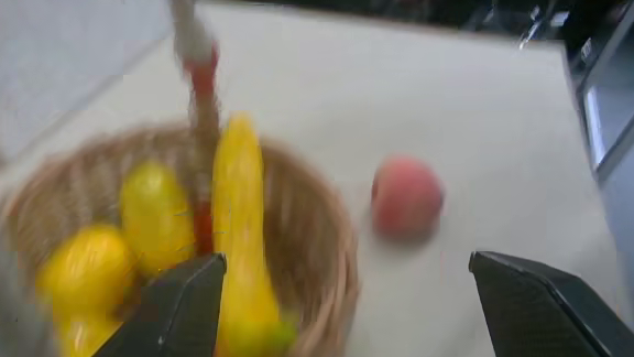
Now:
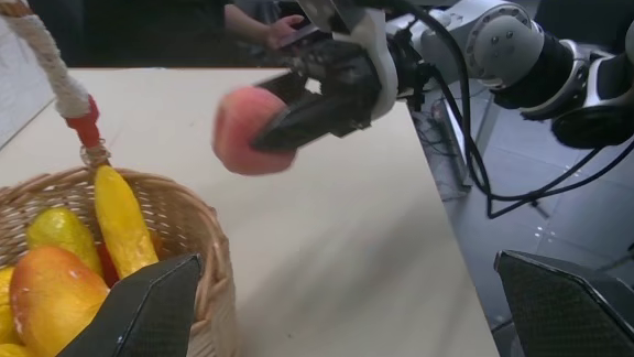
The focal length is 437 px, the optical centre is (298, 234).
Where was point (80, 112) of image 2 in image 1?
[199, 59]
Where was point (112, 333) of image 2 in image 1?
on the gripper
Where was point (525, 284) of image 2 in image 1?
on the gripper
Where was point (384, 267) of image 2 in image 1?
hidden
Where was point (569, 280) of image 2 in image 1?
on the gripper
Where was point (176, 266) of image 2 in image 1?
on the gripper
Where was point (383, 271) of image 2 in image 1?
hidden
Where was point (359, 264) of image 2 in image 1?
hidden
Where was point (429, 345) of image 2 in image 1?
out of view
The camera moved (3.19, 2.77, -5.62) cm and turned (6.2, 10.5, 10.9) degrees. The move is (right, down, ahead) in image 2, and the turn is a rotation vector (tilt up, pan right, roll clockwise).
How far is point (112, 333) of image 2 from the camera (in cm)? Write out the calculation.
Same point in image 1: it moves with the camera, so can't triangulate
Estimated depth: about 6.4 cm
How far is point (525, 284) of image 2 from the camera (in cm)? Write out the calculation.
Same point in image 1: it moves with the camera, so can't triangulate
Estimated depth: about 9.0 cm
